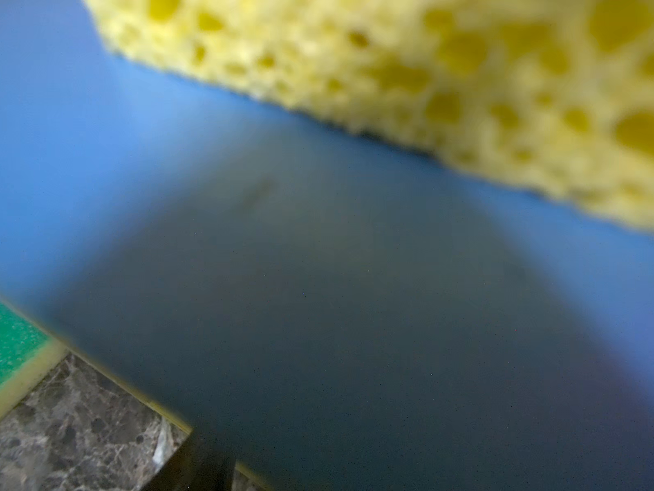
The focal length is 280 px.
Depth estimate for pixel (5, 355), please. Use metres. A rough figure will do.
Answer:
0.12
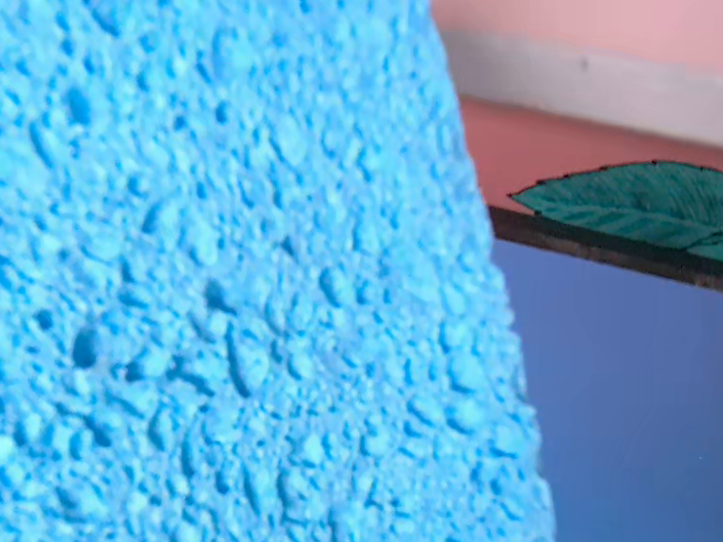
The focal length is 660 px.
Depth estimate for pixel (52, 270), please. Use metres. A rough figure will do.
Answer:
0.06
